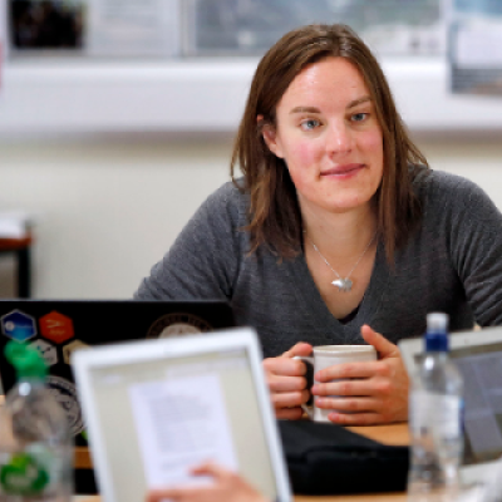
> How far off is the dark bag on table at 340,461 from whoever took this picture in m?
1.84 m
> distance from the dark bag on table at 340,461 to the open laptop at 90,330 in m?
0.40 m
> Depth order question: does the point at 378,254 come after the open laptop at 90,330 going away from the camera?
Yes
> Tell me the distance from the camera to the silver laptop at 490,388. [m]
1.95 m
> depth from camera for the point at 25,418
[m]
1.77 m
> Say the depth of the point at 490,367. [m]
1.97 m
